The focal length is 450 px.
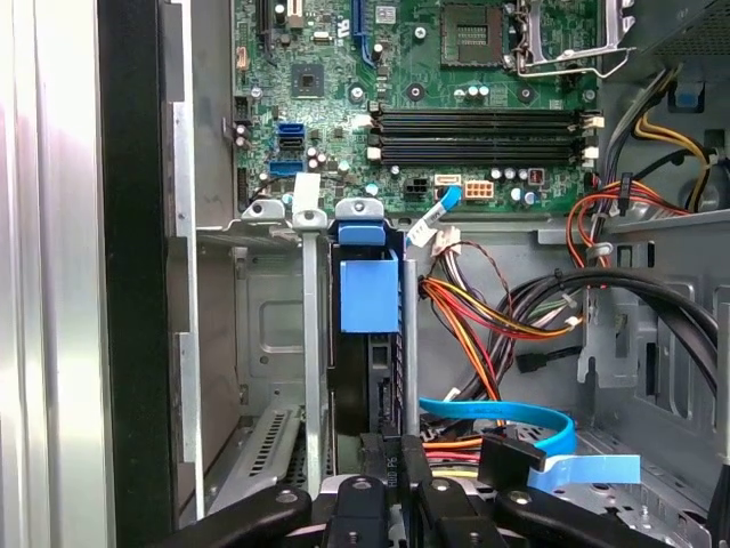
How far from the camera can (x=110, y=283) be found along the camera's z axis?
143mm

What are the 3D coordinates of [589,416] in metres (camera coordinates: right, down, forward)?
(0.162, 0.099, 0.324)

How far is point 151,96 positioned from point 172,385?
0.305ft

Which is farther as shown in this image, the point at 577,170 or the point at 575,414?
the point at 575,414

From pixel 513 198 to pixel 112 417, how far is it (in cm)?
25.7

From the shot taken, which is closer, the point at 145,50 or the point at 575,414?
the point at 145,50

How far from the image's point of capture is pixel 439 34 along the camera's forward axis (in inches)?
11.81

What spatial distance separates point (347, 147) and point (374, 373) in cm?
17.9

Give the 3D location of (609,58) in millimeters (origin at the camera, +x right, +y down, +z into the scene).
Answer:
(157, -142, 286)

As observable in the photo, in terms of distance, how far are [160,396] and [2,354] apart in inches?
9.88

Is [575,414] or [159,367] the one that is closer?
[159,367]

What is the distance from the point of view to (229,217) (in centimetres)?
28.9

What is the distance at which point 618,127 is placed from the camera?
0.302 m

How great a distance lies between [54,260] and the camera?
0.312 meters

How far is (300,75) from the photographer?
11.65 inches

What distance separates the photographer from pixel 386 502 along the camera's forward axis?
10.6cm

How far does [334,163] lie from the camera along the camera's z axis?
0.298 m

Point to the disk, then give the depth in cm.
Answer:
(367, 298), 16.3 cm
